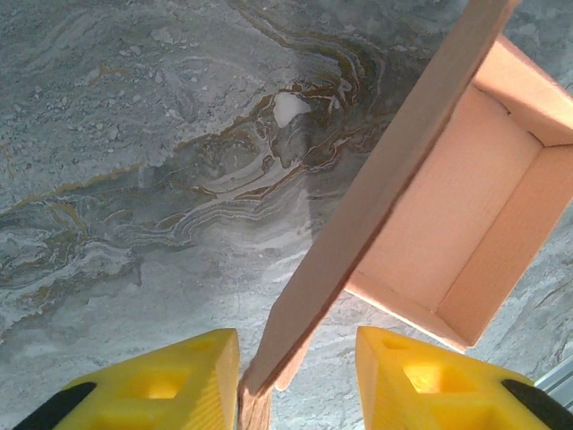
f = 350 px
Question: Depth to the spot at (x=500, y=358), please. Measure in metres. Round it.
Answer: About 0.28 meters

Question: Could you check if the spot at (x=233, y=374) is closer to the camera than 0.2 meters?
Answer: Yes

Question: Can you tell how far the spot at (x=235, y=112) is from the camera (metres)? Round it.
Answer: About 0.20 meters

Question: How much distance separates the camera from the spot at (x=279, y=115) (metres)? Round it.
Answer: About 0.20 meters

Question: In this picture, how far from the camera is the spot at (x=278, y=91) (metres)? Round it.
Answer: About 0.20 meters

Question: Give me the direct distance from the spot at (x=192, y=117) to the spot at (x=279, y=115). Measure in metres. Round it.
Answer: About 0.05 meters

